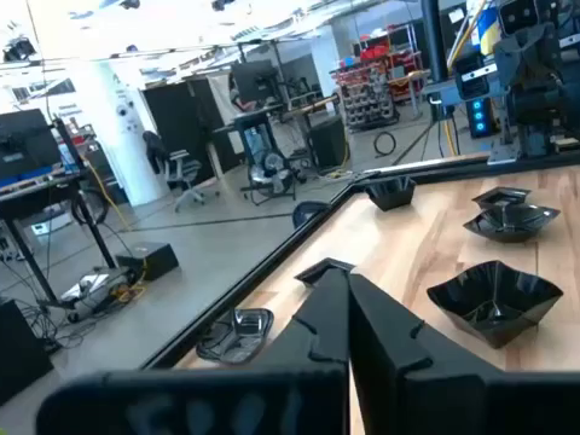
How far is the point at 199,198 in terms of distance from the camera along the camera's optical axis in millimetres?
5254

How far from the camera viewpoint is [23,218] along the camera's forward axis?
2.802 meters

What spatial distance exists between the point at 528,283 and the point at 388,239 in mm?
225

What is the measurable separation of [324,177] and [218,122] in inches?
73.59

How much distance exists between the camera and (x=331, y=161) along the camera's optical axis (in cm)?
448.4

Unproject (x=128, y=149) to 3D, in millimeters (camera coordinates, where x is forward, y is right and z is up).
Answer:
(4992, -1998, 848)

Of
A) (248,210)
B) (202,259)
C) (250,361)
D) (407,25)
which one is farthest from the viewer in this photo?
(407,25)

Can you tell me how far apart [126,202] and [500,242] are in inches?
216.47

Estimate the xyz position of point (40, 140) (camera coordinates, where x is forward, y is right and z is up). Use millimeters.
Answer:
(2840, -1744, 537)

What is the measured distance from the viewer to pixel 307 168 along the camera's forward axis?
4.559m

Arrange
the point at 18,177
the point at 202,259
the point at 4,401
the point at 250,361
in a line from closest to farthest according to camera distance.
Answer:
1. the point at 250,361
2. the point at 4,401
3. the point at 18,177
4. the point at 202,259

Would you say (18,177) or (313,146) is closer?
(18,177)

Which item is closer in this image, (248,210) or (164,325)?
(164,325)

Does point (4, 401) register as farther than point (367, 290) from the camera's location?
Yes

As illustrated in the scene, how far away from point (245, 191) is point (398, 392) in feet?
15.834

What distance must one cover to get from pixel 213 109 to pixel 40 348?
3.630 m

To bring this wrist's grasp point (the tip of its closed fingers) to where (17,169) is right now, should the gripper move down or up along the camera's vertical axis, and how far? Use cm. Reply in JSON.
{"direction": "up", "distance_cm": 33.8}

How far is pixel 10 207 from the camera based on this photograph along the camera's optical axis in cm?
273.4

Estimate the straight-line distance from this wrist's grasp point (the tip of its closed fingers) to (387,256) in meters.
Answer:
0.413

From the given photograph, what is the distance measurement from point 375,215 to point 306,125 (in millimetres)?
3995

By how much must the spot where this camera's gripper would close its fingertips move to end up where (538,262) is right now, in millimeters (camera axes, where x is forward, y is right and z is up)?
(264, 231, -25)

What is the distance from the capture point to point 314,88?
4.892m

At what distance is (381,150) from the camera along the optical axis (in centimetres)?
414.9

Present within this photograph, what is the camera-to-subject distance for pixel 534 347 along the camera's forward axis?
28.6cm

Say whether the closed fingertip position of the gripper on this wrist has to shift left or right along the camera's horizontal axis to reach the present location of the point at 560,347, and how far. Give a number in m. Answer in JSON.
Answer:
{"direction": "right", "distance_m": 0.184}

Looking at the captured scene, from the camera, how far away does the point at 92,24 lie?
4482mm

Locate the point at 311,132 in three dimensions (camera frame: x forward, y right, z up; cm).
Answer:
(437.1, 24.1, 94.9)
